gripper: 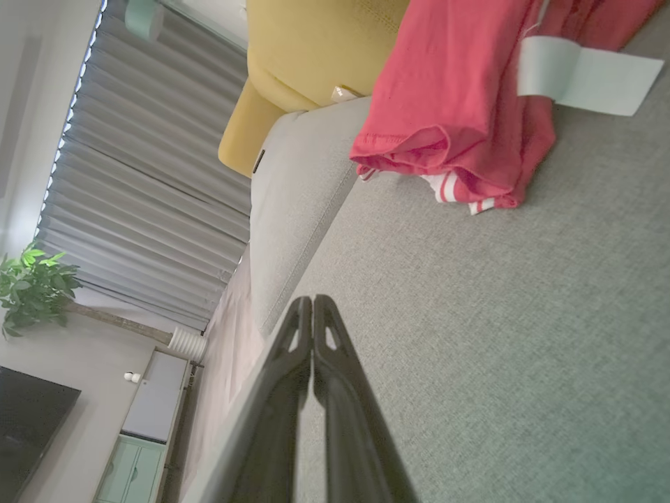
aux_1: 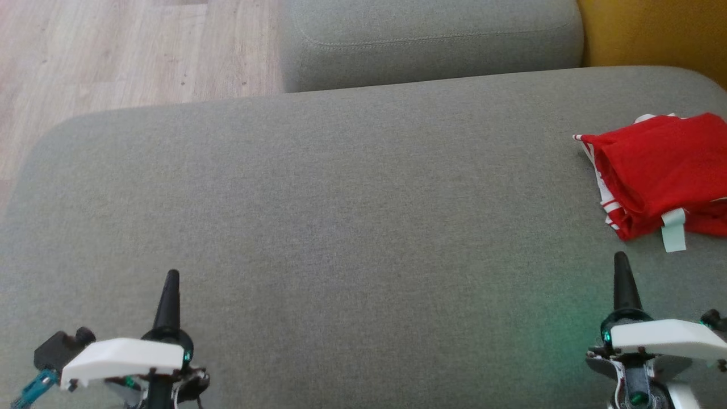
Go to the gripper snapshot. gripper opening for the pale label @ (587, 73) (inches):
1.0
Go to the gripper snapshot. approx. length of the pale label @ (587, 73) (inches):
2.2
